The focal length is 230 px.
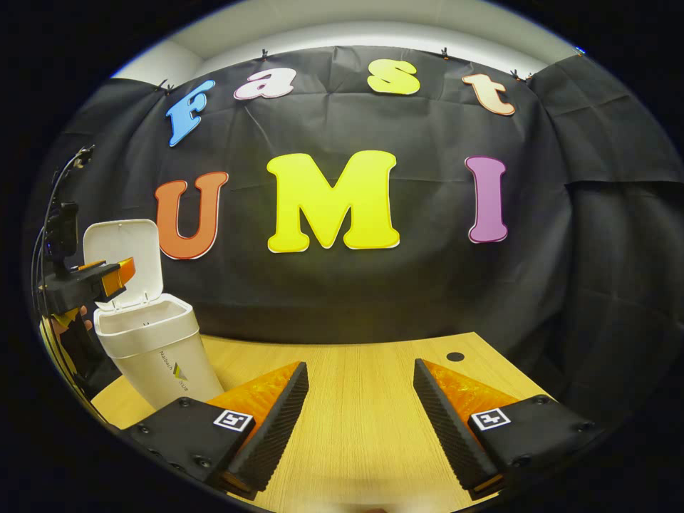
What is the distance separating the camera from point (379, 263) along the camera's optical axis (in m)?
0.625

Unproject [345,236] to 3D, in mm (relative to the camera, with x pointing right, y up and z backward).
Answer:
(8, 61, -618)

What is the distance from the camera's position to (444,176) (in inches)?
23.70

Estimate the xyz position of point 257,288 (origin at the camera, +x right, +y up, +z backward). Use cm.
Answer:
(-25.4, -10.5, -64.5)

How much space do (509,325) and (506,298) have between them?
0.145 m

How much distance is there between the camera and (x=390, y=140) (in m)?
0.604

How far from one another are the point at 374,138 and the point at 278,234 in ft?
1.420

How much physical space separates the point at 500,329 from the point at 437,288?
36.6 centimetres

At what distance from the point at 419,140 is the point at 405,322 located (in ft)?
2.152

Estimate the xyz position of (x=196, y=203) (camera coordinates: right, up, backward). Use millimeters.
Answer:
(-497, 206, -642)

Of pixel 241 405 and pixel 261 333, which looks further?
pixel 261 333

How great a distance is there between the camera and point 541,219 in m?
0.604

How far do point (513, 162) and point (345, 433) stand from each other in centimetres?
102.4

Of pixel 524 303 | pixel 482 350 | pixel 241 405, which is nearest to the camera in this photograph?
pixel 241 405

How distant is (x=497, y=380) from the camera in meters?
0.401

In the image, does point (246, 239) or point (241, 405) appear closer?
point (241, 405)

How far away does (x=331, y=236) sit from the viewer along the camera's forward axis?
618 millimetres

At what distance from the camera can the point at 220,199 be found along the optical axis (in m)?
0.633

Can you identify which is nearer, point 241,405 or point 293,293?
point 241,405

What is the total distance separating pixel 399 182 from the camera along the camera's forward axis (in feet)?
1.981

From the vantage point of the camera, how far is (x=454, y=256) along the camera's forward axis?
0.627 metres

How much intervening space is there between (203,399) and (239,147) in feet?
2.564

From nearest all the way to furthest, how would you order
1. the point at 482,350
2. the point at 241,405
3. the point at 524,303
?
the point at 241,405
the point at 482,350
the point at 524,303
